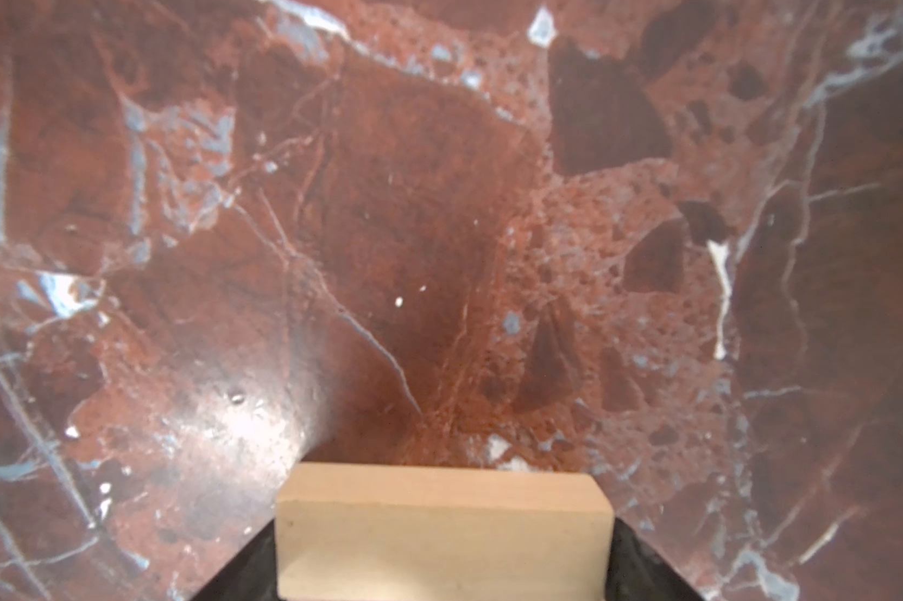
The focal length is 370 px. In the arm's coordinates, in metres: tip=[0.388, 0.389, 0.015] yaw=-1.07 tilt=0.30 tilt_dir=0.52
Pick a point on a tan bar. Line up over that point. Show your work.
Tan bar: at (441, 537)
Going straight down, the gripper lands at: (437, 524)
Offset right in the picture ≈ 0.001 m
Offset up in the picture ≈ 0.008 m (measured in the arm's xy plane; from this camera angle, the point appears below the landing spot)
Picture right, in the arm's axes = (cos(yaw), sin(yaw)) = (cos(-1.07), sin(-1.07)) = (0.480, -0.877)
Picture up, in the arm's axes = (-sin(yaw), cos(yaw)) = (0.877, 0.480)
Move = offset right × picture right + offset up × picture up = 0.001 × (0.480, -0.877) + 0.008 × (0.877, 0.480) = (0.007, 0.003) m
Target = tip + move = (0.388, 0.389) + (0.007, 0.003) = (0.395, 0.392) m
Distance to move = √(0.007² + 0.003²) = 0.008 m
Lined up already (within 0.02 m)? 0.008 < 0.02, so yes
